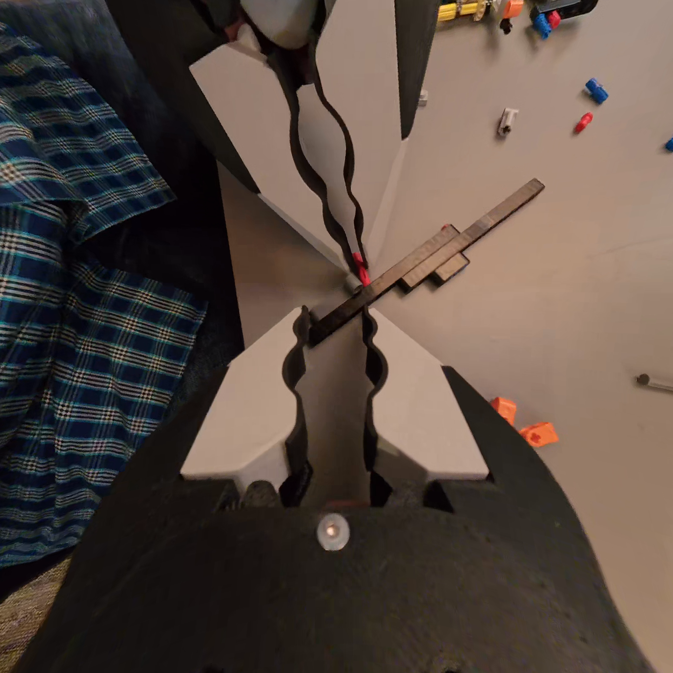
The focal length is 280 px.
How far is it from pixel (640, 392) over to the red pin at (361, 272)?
~150 millimeters

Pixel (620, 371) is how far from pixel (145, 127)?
~391 millimeters

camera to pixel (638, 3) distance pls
~195 millimeters

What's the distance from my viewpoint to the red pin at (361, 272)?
~156 millimeters

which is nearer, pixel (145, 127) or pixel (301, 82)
pixel (301, 82)

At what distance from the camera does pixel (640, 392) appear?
~139 millimeters

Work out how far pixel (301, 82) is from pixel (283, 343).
~109 millimeters

